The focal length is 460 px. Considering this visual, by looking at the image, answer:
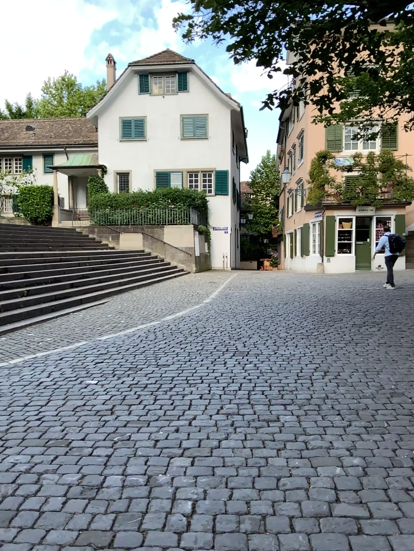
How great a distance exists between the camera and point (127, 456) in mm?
3068

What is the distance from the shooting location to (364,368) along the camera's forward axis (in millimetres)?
4812

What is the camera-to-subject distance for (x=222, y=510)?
7.98 ft

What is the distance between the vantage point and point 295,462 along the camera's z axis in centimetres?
293

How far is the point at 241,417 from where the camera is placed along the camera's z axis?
3.70 m

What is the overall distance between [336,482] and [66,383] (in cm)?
298

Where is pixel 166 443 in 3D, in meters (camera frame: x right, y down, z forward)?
(-0.30, 1.21, 3.25)

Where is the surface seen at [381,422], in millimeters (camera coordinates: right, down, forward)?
(1325, 1130, 3492)

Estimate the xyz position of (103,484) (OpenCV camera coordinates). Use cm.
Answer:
(-62, 125, 272)

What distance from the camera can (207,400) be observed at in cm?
411

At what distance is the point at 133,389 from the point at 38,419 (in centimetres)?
98

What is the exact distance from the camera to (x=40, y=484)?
9.01 ft

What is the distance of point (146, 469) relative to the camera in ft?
9.46

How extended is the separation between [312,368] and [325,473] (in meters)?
2.19

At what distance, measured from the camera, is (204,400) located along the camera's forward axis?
4.11m
